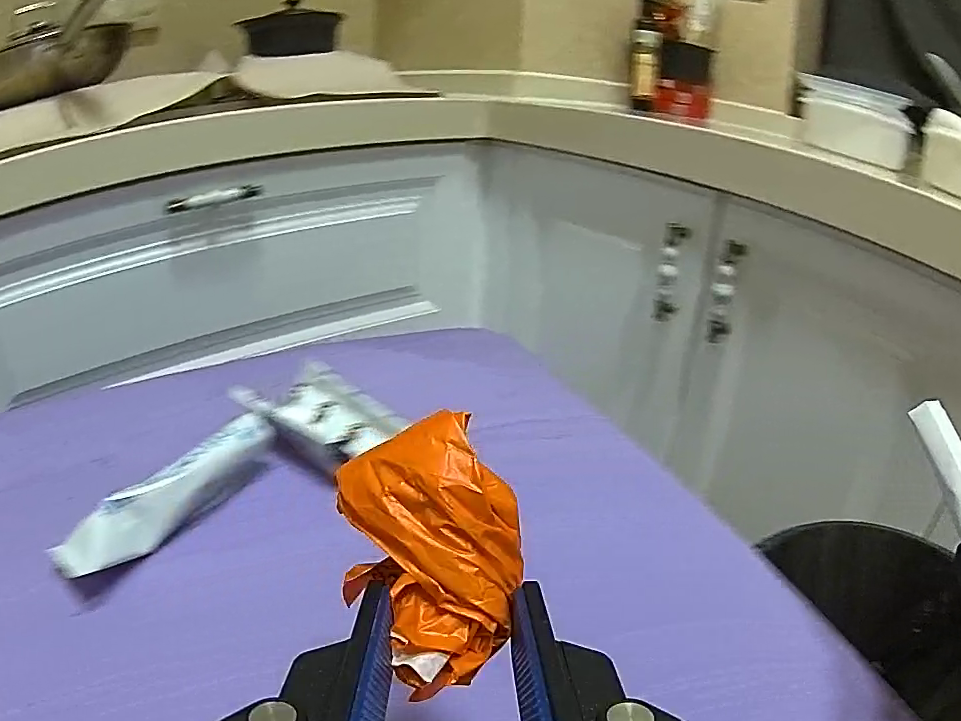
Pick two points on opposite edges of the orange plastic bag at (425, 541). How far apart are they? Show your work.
Physical span ≈ 5.1 cm
Edges: (374, 448), (490, 656)
Span in the image = √((490 - 374)² + (656 - 448)²) = 238 px
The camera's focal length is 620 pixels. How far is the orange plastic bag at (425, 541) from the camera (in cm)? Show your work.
Depth = focal length × physical span / span in the image = 620 × 5.1 / 238 = 13.3 cm
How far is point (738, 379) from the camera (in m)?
0.655
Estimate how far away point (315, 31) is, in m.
0.838
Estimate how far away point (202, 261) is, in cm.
70.3
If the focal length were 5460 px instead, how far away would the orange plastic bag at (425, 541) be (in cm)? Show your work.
Depth = focal length × physical span / span in the image = 5460 × 5.1 / 238 = 117.0 cm
